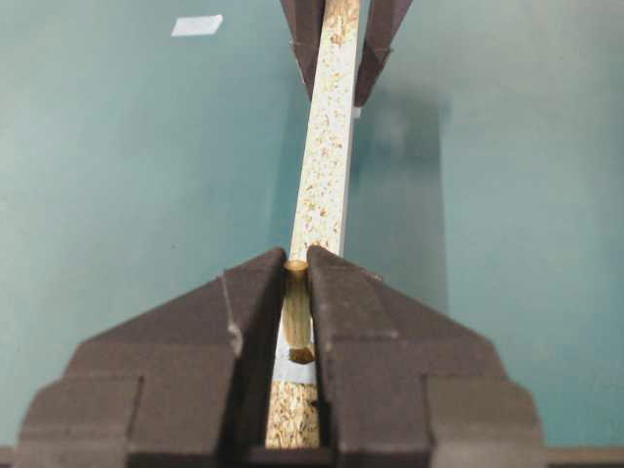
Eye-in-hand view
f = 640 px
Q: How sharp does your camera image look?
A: Somewhat soft and slightly blurry
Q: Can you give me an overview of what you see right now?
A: A long, narrow pale strip with a speckled face runs from the top of the view down between my dark gripper fingers, with a small tan piece showing where the fingers meet. Dark jaw-like parts flank the strip at the top. The background is a mostly plain teal surface with a small white patch near the upper left.
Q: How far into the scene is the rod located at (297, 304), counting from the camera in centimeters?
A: 15.4cm.
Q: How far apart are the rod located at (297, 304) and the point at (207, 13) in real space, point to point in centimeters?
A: 30.9cm.
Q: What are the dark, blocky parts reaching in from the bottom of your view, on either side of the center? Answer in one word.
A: Gripper
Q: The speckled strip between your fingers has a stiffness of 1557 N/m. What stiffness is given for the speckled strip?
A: 1557 N/m
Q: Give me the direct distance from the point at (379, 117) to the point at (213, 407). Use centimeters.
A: 26.3cm.
